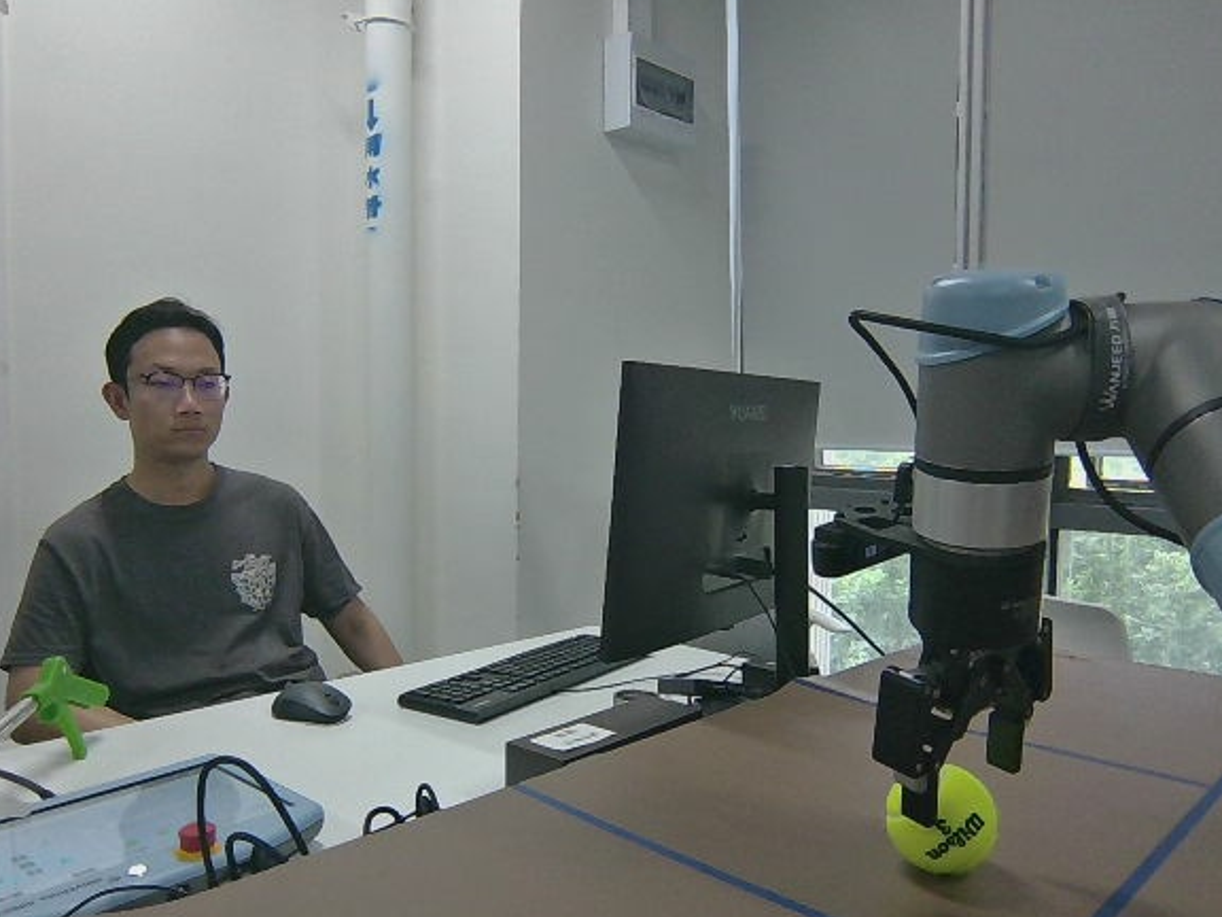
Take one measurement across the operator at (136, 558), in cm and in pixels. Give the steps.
Physical span: about 48.1 cm
Endpoints: (11, 628), (277, 481)
Span in pixels = sqrt((277 - 11)^2 + (628 - 481)^2) = 304 px
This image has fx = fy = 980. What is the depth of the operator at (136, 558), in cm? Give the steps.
Depth = focal length * physical span / span in pixels = 980 * 48.1 / 304 = 155.1 cm
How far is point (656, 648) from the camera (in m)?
1.09
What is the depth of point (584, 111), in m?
2.50
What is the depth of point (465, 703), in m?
1.26
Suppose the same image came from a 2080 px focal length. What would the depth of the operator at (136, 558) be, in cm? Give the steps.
Depth = focal length * physical span / span in pixels = 2080 * 48.1 / 304 = 329.1 cm
